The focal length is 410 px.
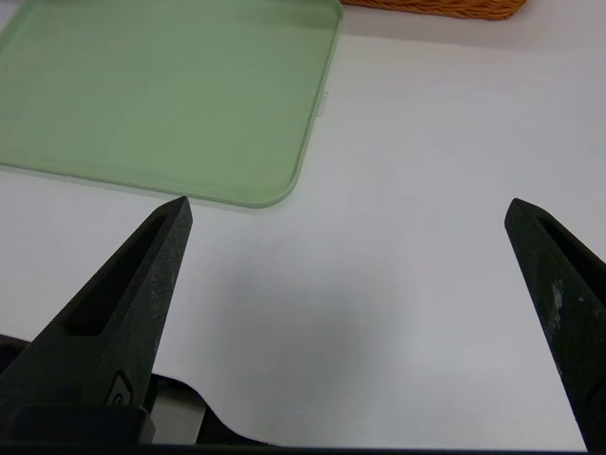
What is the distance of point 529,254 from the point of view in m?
0.104

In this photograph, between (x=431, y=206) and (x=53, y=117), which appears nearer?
(x=431, y=206)

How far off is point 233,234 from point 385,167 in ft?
0.465

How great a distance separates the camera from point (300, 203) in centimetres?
34.7

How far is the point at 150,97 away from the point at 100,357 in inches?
15.43

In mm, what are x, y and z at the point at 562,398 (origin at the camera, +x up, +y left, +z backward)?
(-113, -172, -265)

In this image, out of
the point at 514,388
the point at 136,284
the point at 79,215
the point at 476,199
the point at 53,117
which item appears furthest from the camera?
the point at 53,117

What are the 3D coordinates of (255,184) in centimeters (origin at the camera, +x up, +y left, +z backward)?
(3.7, 4.1, -35.6)

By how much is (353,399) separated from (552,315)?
211 mm

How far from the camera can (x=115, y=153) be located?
1.265ft

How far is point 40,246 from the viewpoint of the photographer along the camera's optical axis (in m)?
0.354

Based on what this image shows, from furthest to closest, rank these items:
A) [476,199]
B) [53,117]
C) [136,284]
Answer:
[53,117] → [476,199] → [136,284]

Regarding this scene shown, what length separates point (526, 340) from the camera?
28.2 centimetres

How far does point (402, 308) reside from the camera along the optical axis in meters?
0.301

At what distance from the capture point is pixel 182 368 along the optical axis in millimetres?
299

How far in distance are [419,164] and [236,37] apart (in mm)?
239

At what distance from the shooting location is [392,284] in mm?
309

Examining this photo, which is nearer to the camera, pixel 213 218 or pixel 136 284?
pixel 136 284

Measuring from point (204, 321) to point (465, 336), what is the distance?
0.192 meters

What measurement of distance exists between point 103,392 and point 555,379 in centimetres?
29.6

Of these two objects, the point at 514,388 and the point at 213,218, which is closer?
the point at 514,388

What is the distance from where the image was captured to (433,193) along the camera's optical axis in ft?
1.110

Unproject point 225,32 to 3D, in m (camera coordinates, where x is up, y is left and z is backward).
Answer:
(0.208, 0.082, -0.439)
